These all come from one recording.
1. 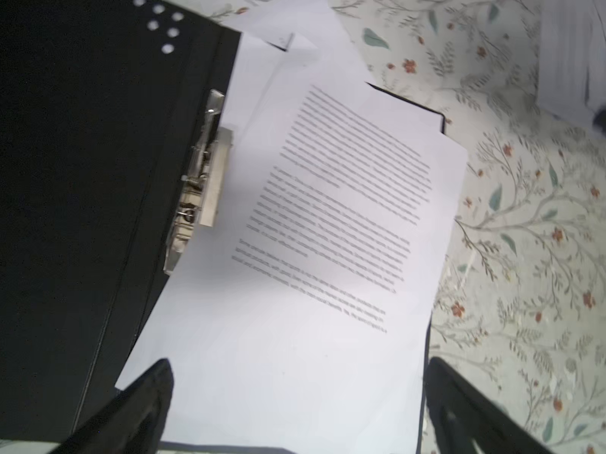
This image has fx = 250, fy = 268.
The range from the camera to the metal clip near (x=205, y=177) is 19 cm.
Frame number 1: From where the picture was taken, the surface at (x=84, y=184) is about 18 cm away.
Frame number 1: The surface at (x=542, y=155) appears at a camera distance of 31 cm.
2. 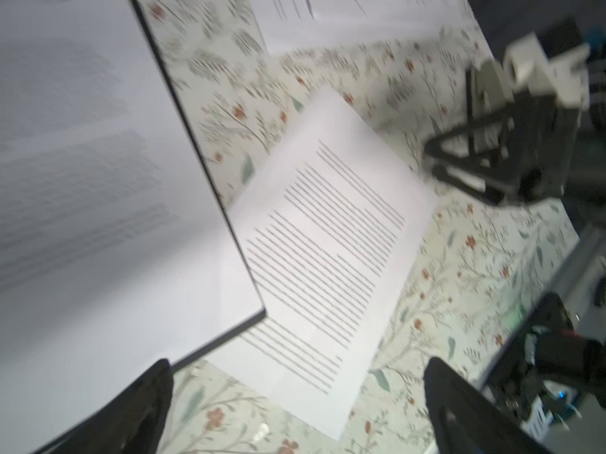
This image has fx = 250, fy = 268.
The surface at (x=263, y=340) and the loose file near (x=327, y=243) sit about 11 cm from each other.
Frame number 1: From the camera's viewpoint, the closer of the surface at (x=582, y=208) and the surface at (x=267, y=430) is the surface at (x=267, y=430).
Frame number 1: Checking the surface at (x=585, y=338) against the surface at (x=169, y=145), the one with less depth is the surface at (x=169, y=145).
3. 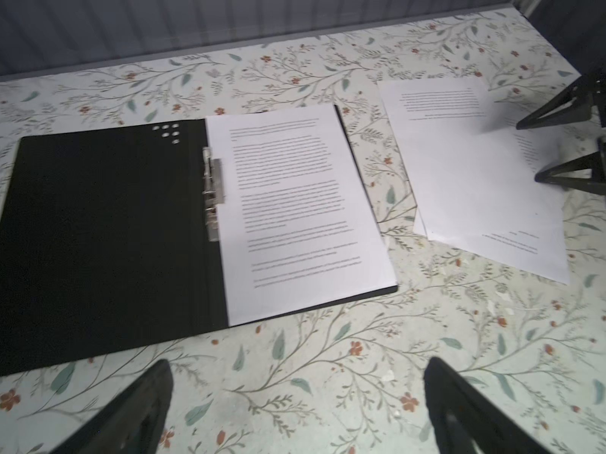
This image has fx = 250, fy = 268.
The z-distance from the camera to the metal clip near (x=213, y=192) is 35 cm.
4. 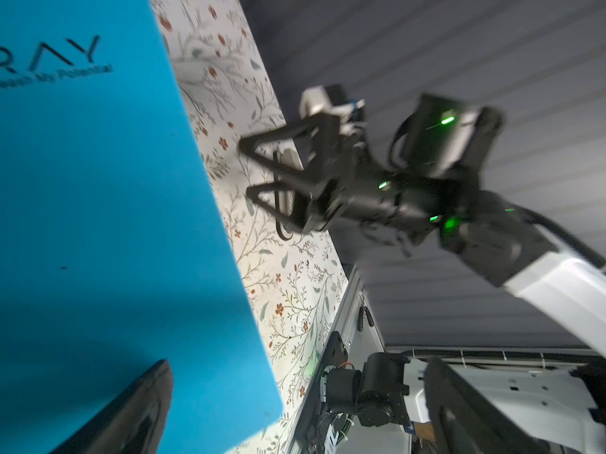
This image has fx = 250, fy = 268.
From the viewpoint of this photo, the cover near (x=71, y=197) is 9 cm away.
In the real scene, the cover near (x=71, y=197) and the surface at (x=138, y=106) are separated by 4 cm, point to point.
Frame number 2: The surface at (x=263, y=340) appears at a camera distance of 24 cm.
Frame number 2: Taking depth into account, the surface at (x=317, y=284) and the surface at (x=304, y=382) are 9 cm apart.
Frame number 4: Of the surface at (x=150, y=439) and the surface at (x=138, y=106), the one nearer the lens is the surface at (x=150, y=439).
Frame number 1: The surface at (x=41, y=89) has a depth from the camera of 18 cm.
